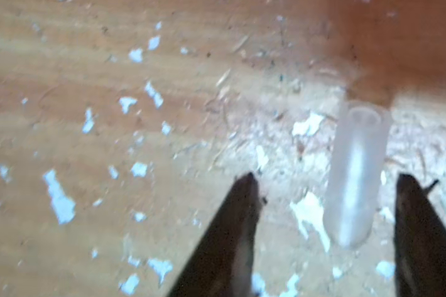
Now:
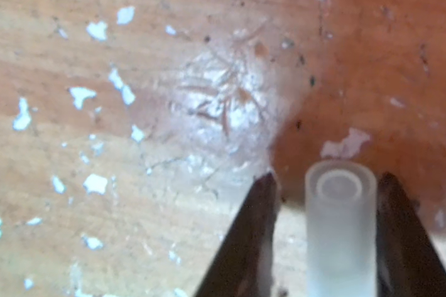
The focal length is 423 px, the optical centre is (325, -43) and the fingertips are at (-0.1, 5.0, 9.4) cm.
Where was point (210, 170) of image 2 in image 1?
[218, 152]
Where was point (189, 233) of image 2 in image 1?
[206, 203]
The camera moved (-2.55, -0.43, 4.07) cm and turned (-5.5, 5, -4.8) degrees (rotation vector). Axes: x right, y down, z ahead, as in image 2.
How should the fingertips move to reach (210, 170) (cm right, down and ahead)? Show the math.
In image 1: (218, 152)
Lens distortion: small
Without the rotation = (218, 152) rotated by (5.5, -5, 4.8) degrees = (168, 98)
Parallax in y = 98 - 170 = -72 px
Pixels from centre = 98 - (-43) = 141 px
Depth = (focal length * move down - pixels from centre * move ahead) / parallax = (423 * (-0.43) - 141 * 4.07) / (-72) = (-181.89 - 573.87) / (-72) = -755.76 / (-72) = 10.5 cm
Right of the camera ~ -2.9 cm
Down from the camera ~ 5.0 cm
From the fingertips = (right, down, depth) - fingertips = (-2.9, 5.0, 10.5) - (-0.1, 5.0, 9.4) = (-2.8, 0.0, 1.1) cm
Between the fingers? maybe
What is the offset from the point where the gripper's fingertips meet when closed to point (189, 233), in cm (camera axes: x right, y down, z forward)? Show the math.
In image 1: (206, 203)
Lens distortion: small
Without the rotation = (206, 203) rotated by (5.5, -5, 4.8) degrees = (154, 146)
Parallax in y = 146 - 233 = -87 px
Pixels from centre = 146 - (-43) = 189 px
Depth = (focal length * move down - pixels from centre * move ahead) / parallax = (423 * (-0.43) - 189 * 4.07) / (-87) = (-181.89 - 769.23) / (-87) = -951.12 / (-87) = 10.9 cm
Right of the camera ~ -3.5 cm
Down from the camera ~ 6.7 cm
From the fingertips = (right, down, depth) - fingertips = (-3.5, 6.7, 10.9) - (-0.1, 5.0, 9.4) = (-3.4, 1.7, 1.5) cm
Between the fingers? no
